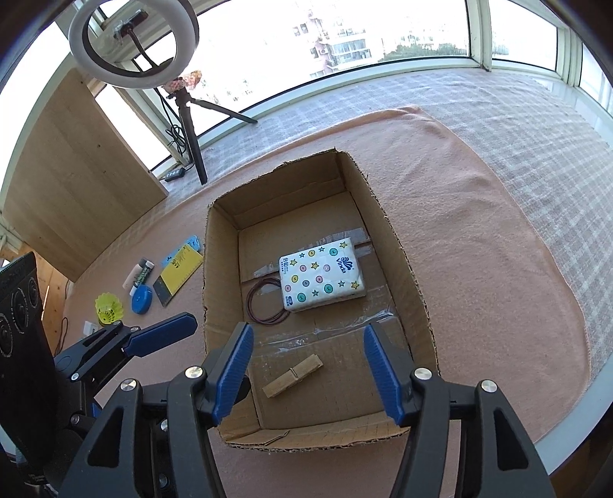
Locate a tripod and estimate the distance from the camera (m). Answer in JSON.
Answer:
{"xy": [188, 126], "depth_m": 0.320}

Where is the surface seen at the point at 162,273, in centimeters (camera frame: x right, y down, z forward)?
(-21.2, 1.1, 30.0)

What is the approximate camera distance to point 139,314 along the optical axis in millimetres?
298

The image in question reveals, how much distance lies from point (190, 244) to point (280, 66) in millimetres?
508

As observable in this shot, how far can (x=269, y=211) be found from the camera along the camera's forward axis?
269mm

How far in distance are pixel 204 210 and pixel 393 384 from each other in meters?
0.359

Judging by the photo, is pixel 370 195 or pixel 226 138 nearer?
pixel 370 195

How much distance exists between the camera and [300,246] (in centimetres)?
24.6

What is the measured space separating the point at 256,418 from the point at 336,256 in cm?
16.4

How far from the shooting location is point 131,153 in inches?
12.66

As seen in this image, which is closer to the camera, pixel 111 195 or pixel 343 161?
pixel 343 161

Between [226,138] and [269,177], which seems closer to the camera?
[269,177]

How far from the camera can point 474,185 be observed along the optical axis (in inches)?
8.45

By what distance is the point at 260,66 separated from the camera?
42.8 cm

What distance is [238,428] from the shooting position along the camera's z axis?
0.153 m

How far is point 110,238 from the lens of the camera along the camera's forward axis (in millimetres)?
434

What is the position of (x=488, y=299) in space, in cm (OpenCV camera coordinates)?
(16.3, 3.0, 16.7)

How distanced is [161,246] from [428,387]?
1.338 feet
